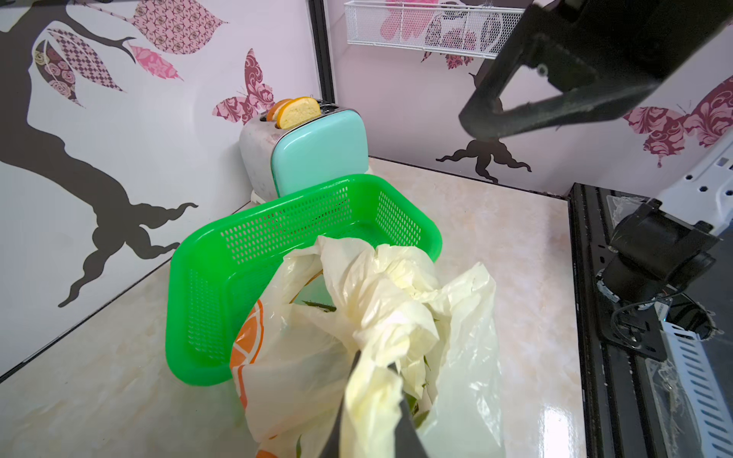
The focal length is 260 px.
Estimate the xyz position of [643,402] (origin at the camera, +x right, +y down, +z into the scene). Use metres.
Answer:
(0.330, 0.206, 0.308)

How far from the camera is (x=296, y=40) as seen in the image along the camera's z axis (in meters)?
0.712

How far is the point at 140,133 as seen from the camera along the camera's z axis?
46.5 centimetres

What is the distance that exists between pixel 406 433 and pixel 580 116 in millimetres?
134

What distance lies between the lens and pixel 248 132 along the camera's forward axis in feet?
1.735

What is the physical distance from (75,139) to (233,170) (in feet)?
0.894

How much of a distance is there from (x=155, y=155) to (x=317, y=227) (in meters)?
0.334

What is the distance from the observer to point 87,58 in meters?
0.387

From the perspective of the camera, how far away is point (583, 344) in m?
0.365

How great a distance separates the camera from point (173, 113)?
50.2 centimetres

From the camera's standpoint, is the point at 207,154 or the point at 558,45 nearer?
the point at 558,45

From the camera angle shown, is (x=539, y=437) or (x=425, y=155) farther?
(x=425, y=155)

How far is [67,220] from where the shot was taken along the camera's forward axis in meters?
0.412

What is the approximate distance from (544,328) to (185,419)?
0.500 meters

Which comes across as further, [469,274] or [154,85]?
[154,85]

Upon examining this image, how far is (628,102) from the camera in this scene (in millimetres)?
112

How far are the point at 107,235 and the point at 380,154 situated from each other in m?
0.700

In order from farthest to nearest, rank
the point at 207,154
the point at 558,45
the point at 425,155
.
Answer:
the point at 425,155, the point at 207,154, the point at 558,45

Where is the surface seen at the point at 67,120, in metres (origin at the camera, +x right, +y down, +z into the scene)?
(-0.454, -0.140, 0.385)

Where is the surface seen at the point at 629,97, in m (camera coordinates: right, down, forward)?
(0.113, -0.049, 0.111)

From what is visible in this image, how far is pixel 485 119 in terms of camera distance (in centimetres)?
11.5

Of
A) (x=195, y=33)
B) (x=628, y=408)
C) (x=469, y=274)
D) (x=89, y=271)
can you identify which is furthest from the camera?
(x=195, y=33)

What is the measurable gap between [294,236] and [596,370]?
509mm
